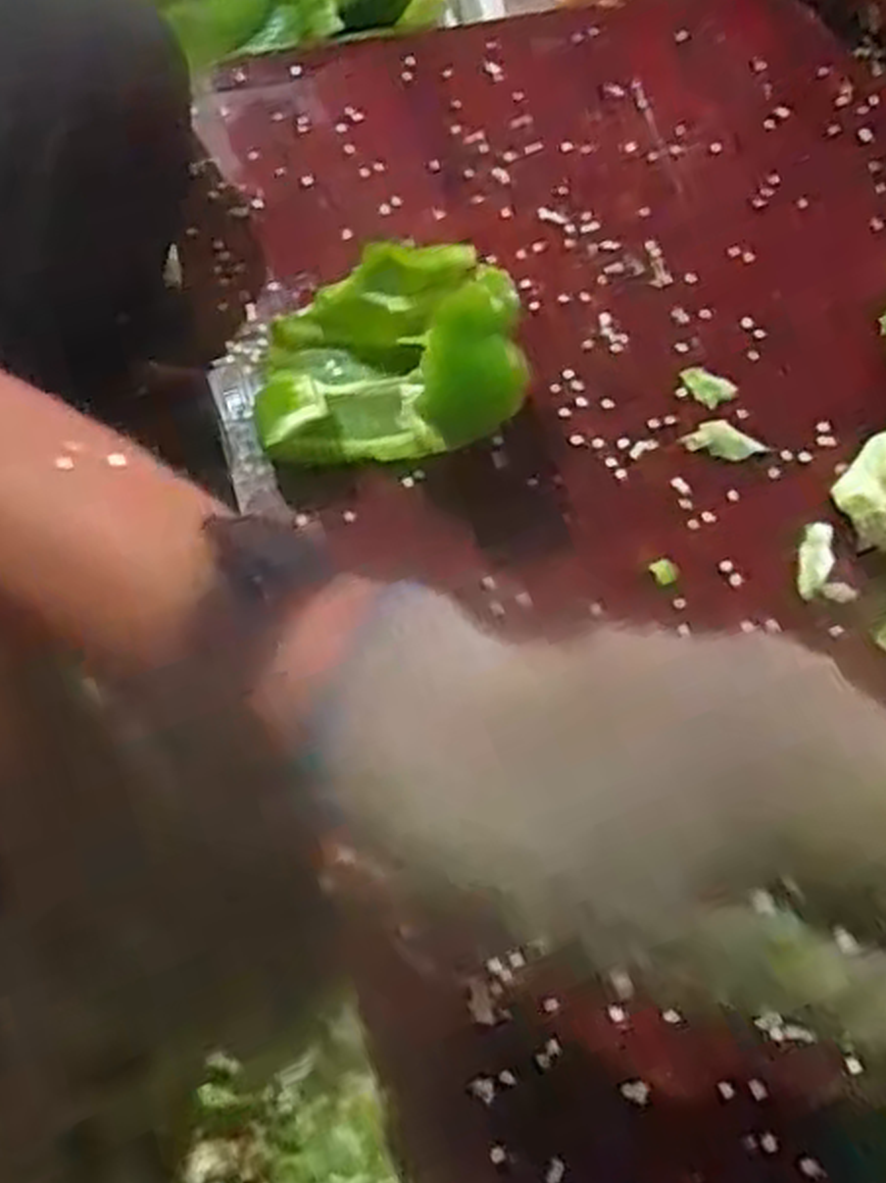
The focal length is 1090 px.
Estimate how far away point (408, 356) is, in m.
0.411
